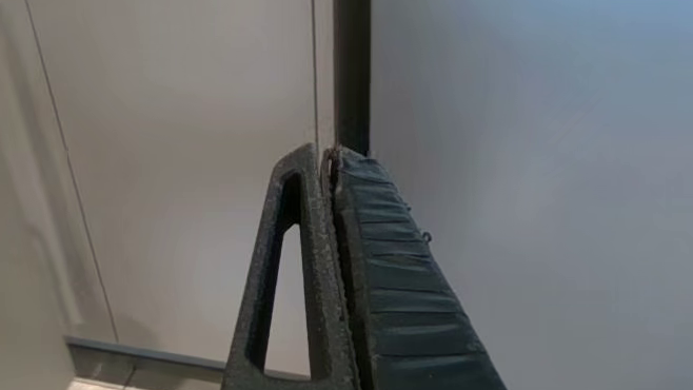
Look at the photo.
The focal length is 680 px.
estimated depth of the surface at 130,298 - 35 in.
the surface at 7,86 depth from viewpoint - 29 in.
depth to the surface at 682,21 - 20 in.
distance the surface at 7,86 to the surface at 426,209 - 19 in.
3D distance between the surface at 442,128 and the surface at 594,228 - 6 in.
the surface at 607,386 depth - 28 in.
the surface at 426,209 camera depth - 25 in.
camera range to the surface at 594,228 - 24 in.
